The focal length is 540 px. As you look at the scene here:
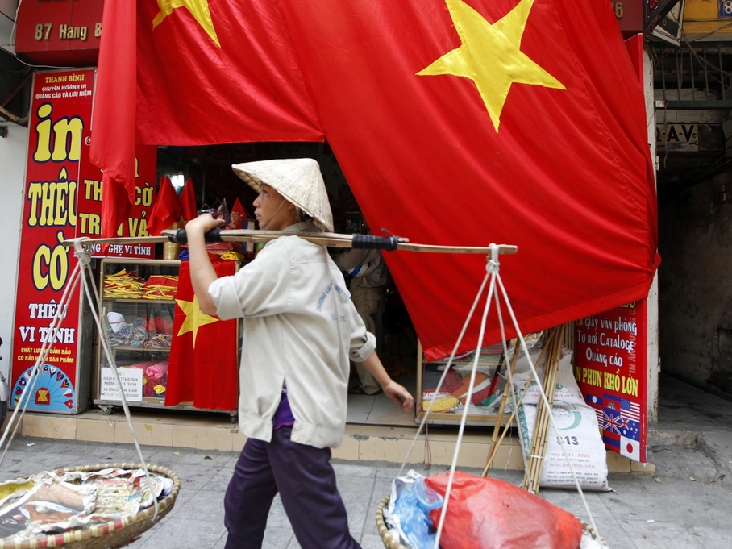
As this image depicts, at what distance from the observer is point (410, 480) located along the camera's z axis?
2349 millimetres

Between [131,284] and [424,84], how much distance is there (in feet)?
9.90

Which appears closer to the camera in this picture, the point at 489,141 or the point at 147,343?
the point at 489,141

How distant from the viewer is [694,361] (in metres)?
6.85

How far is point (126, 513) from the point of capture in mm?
2294

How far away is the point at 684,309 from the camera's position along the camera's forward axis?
7.13m

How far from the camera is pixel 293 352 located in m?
2.00

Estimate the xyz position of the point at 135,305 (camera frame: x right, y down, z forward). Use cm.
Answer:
(-208, 28, 479)

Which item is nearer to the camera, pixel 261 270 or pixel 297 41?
pixel 261 270

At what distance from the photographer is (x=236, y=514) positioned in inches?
83.9

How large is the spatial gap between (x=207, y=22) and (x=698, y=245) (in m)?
6.18

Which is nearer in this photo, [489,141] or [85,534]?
[85,534]

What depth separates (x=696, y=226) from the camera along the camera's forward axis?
6851 mm

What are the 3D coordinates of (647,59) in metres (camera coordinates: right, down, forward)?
(2.31, -1.77, 4.52)

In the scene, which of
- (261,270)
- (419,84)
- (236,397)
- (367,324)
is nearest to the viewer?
(261,270)

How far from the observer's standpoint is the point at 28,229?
4.62 metres

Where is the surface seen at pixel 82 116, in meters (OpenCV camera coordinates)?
(-2.49, -1.39, 4.62)

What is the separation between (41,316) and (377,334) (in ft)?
10.9

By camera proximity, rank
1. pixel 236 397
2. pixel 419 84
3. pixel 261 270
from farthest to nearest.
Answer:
pixel 236 397 → pixel 419 84 → pixel 261 270

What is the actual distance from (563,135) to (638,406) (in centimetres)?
194

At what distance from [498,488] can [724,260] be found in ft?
17.3

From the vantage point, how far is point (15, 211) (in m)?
4.68

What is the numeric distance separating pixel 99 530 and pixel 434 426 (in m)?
2.92
